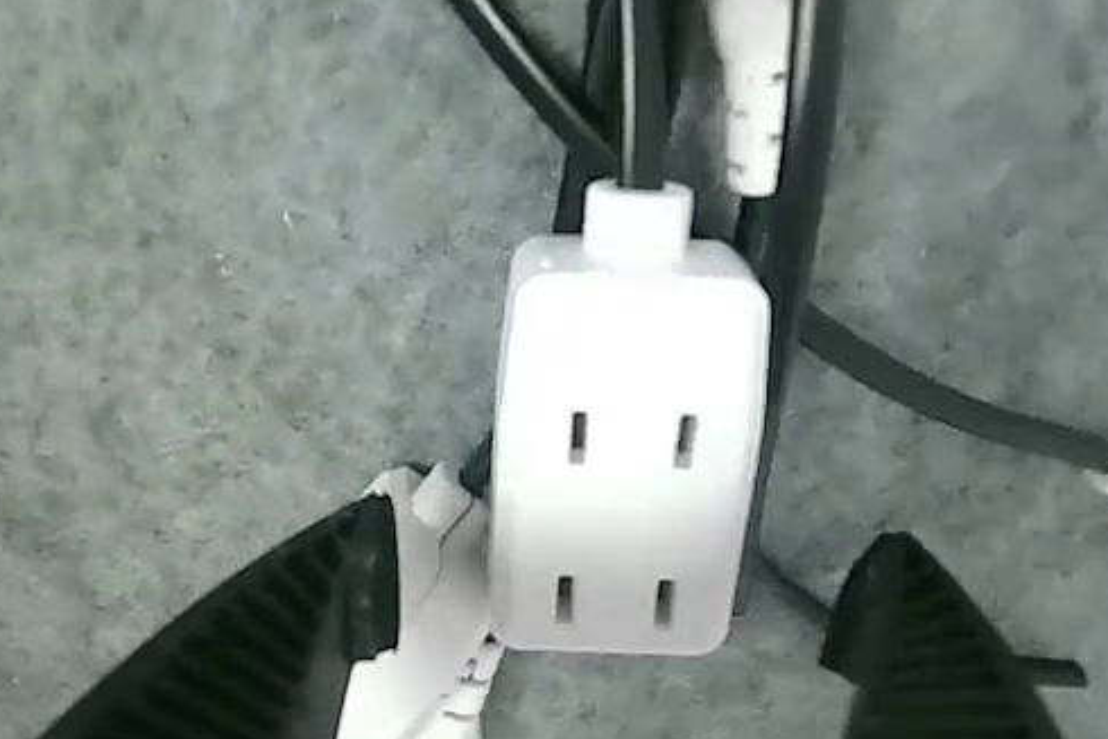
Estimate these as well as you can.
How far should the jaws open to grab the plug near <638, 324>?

around 30 millimetres

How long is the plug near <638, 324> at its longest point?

around 56 millimetres

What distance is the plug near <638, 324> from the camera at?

around 112 millimetres

